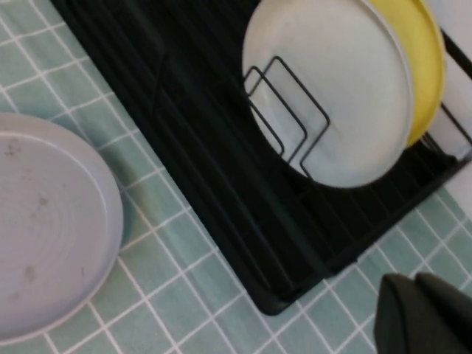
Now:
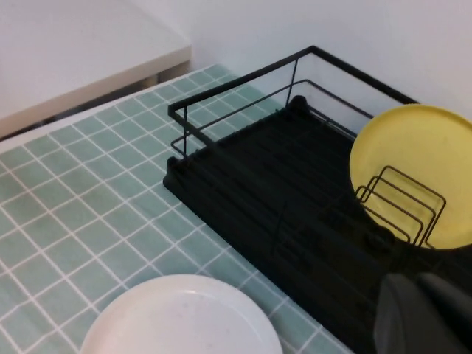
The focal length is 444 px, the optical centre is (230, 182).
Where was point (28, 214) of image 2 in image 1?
out of view
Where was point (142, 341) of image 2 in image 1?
out of view
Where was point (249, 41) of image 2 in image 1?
out of view
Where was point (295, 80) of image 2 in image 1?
out of view
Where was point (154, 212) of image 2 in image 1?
[25, 27]
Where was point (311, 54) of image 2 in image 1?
out of view
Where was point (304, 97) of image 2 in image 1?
out of view
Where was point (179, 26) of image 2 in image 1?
out of view
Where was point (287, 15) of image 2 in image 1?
out of view
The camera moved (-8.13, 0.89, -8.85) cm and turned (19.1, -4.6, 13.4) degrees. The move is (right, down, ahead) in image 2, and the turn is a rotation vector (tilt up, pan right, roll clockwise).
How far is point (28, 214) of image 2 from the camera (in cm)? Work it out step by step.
Same point in image 1: out of view, so can't triangulate
Estimated depth ≈ 54.5 cm
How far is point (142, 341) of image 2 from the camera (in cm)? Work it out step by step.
Same point in image 1: out of view, so can't triangulate
Estimated depth ≈ 44.0 cm
